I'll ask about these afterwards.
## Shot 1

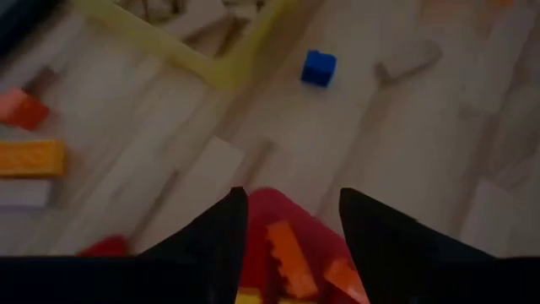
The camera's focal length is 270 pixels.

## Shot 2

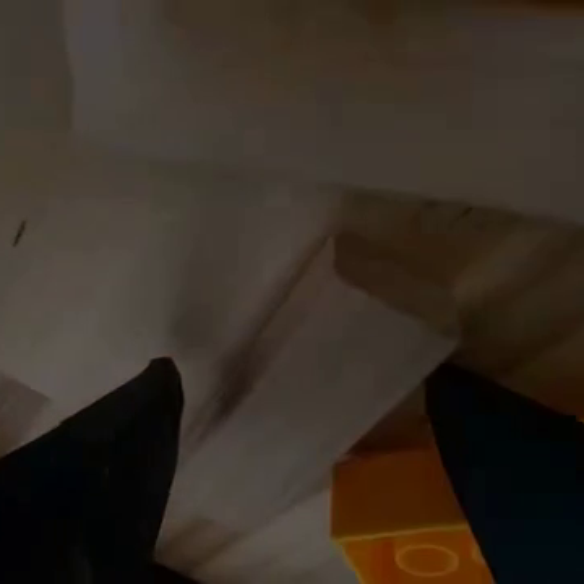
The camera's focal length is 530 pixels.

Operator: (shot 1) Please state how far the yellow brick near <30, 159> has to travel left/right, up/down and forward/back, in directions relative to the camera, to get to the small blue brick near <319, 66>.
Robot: Right 278 millimeters, up 96 millimeters, forward 29 millimeters.
